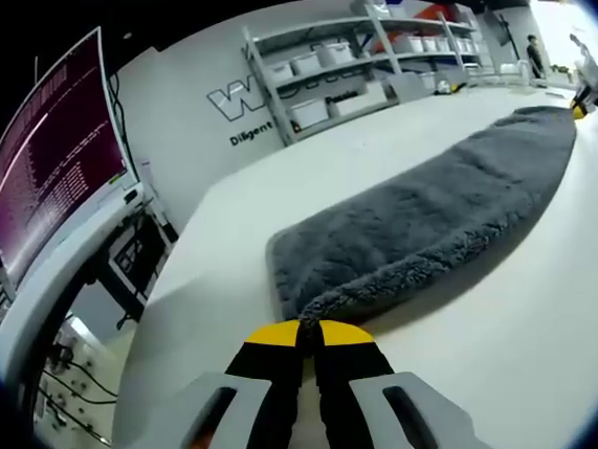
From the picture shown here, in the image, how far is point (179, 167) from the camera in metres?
2.30

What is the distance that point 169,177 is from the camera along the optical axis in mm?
2265

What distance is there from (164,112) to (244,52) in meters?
1.20

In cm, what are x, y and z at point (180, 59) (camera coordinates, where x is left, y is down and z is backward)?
(147.4, -200.8, -186.5)

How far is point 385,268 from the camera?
127 mm

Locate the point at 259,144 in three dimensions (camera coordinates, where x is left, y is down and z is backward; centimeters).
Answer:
(48.7, -96.1, -255.1)

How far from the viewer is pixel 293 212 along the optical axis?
306 mm

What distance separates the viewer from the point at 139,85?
1.76m

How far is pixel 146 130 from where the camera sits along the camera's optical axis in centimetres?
199.7

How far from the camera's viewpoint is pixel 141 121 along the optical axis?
194.2cm

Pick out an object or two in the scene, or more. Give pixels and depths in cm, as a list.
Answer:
- towel (428,219): 16.3 cm

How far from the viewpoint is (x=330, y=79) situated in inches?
96.22

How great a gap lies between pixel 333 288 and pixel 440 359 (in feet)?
0.27

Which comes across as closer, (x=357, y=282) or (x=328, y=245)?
(x=357, y=282)

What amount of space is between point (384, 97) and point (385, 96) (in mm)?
112

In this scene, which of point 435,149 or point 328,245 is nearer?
point 328,245

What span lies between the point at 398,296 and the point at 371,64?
3.35 meters

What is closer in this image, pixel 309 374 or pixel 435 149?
pixel 309 374
